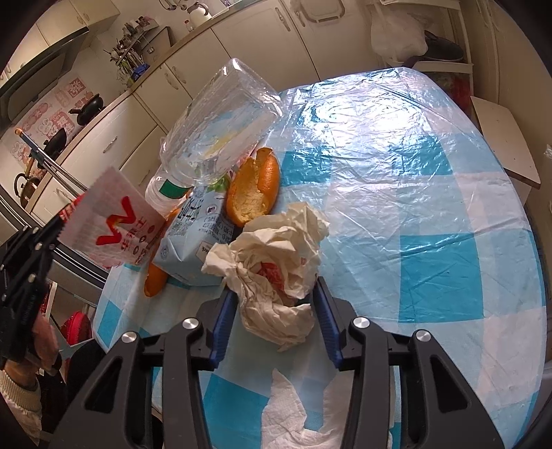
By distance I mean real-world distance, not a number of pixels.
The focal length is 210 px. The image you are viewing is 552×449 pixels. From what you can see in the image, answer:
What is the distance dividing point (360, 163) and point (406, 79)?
218 millimetres

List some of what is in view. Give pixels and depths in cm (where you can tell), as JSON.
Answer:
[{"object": "clear plastic bottle", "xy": [217, 138]}, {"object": "light blue milk carton", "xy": [193, 242], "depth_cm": 14.0}, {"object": "white paper towel", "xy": [297, 414]}, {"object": "crumpled beige paper wad", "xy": [276, 256], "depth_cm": 10.5}, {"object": "checked table", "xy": [431, 225], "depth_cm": 11.1}]

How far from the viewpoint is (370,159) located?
0.17 m

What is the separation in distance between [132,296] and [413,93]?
436mm

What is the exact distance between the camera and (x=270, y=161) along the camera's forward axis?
190 mm

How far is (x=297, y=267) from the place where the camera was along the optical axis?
104 mm

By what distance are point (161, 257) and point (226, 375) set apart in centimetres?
9.7

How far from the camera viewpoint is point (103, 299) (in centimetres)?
23.0

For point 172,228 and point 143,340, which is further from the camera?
point 172,228

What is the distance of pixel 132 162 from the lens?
1052 millimetres

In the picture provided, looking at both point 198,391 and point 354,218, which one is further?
point 354,218

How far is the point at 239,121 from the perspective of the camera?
13.7cm

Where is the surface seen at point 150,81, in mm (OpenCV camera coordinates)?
(-777, -931, 896)

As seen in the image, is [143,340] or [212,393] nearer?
[143,340]

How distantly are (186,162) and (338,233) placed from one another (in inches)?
4.99

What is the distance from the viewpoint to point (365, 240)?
0.13 meters

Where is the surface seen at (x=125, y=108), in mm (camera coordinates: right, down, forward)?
(-977, -800, 939)

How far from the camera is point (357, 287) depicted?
115 mm
